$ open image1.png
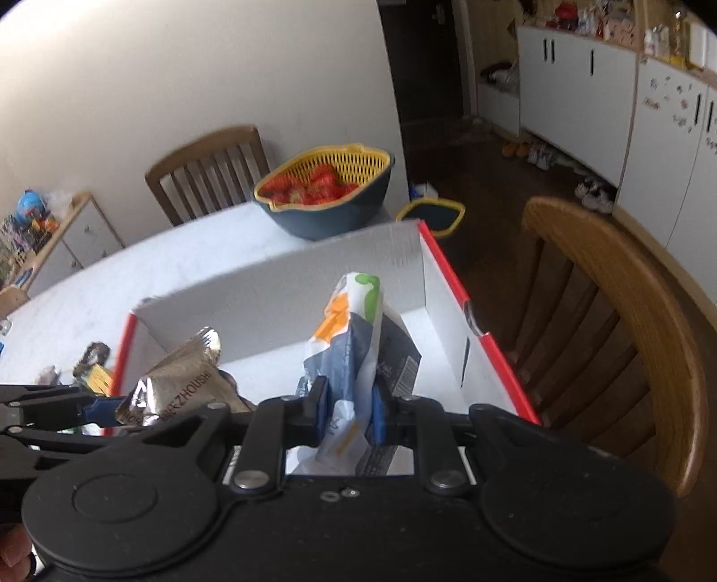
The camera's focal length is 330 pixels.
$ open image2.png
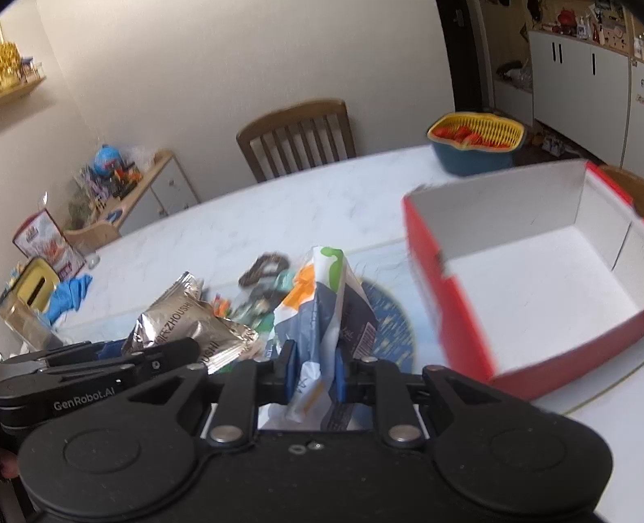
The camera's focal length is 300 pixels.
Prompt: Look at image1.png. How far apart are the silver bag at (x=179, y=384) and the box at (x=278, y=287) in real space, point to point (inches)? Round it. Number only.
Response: 5

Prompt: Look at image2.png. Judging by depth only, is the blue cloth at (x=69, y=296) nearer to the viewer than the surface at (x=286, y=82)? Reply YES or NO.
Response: YES

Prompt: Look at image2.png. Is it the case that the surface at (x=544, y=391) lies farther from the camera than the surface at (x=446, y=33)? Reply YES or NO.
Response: NO

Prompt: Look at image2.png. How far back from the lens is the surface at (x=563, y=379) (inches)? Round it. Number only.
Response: 8

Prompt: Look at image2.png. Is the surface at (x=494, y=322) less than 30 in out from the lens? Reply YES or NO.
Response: YES

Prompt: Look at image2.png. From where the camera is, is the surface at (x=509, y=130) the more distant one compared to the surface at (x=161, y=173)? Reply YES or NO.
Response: NO

